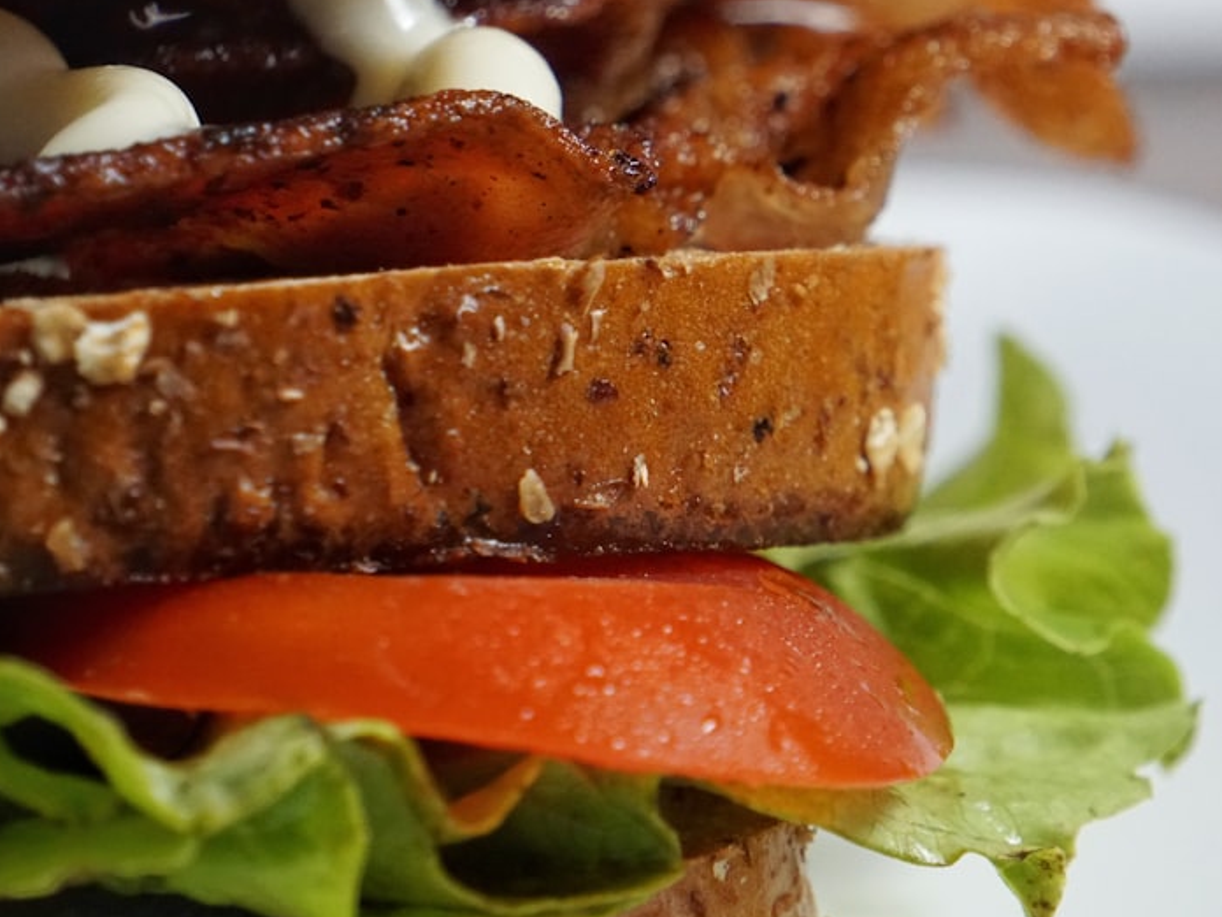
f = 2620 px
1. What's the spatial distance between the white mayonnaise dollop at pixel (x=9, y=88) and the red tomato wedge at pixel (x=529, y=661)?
46 millimeters
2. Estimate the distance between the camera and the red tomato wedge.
146 millimeters
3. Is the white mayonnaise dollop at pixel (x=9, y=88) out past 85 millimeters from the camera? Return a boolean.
true
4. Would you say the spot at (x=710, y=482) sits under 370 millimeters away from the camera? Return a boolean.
true
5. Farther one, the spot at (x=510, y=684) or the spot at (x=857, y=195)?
the spot at (x=857, y=195)
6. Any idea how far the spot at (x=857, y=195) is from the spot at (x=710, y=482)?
27 millimeters
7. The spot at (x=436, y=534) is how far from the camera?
154 millimeters
